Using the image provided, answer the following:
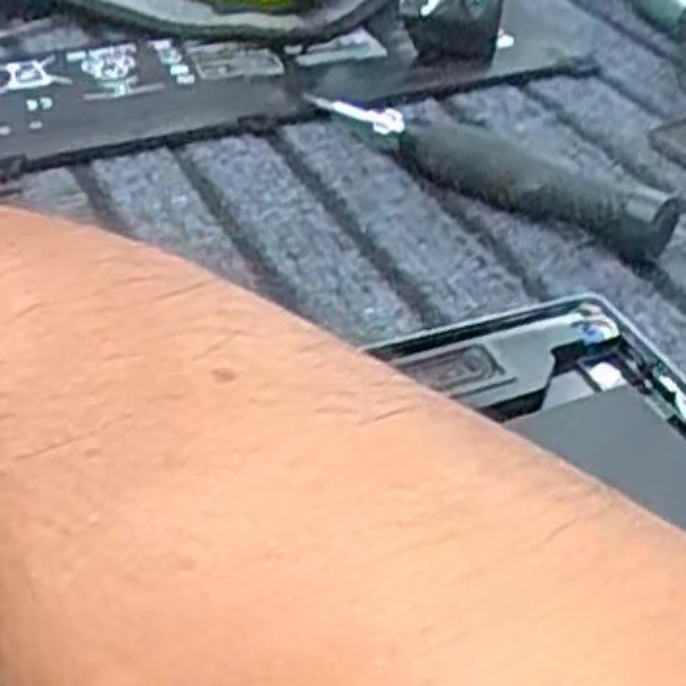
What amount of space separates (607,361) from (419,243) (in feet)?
0.279

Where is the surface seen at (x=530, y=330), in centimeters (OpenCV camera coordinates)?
(5.1, -0.3, 29.9)

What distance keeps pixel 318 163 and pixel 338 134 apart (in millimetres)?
16

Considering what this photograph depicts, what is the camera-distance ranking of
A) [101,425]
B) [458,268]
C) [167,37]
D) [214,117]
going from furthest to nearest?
[167,37] → [214,117] → [458,268] → [101,425]

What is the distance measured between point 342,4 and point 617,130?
143 millimetres

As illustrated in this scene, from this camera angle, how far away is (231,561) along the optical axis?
9.3 centimetres

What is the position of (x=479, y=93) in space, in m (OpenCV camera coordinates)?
(0.054, -0.098, 0.435)

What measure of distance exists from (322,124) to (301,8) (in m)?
0.081

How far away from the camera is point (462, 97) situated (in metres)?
0.431

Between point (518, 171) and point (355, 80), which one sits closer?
point (518, 171)

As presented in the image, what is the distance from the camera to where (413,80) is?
453 mm

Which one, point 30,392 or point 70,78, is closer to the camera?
point 30,392

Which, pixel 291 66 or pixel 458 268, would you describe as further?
pixel 291 66

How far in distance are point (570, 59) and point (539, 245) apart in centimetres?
13.6

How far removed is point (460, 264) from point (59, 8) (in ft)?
0.796

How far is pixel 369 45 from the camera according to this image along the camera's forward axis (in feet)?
1.517

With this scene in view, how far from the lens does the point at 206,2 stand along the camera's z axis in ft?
1.617

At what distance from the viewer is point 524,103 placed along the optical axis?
1.403ft

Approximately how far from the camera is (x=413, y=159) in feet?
1.249

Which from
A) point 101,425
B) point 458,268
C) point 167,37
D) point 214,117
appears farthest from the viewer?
point 167,37

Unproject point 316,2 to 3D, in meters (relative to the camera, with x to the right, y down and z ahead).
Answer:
(-0.011, -0.142, 0.462)

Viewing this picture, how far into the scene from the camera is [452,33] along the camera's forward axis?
17.21 inches

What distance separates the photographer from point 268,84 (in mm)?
434
